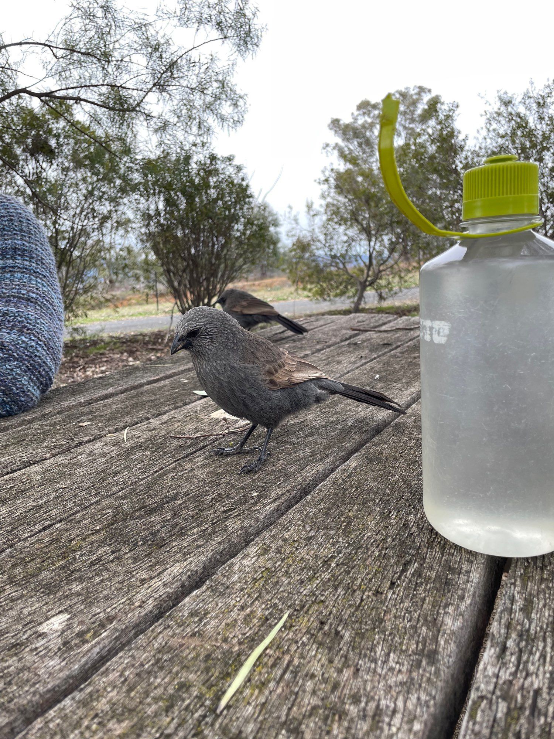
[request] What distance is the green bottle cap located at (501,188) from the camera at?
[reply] 43.1 cm
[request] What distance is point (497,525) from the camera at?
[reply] 45.0 cm
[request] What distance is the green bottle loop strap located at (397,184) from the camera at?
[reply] 42.4 cm
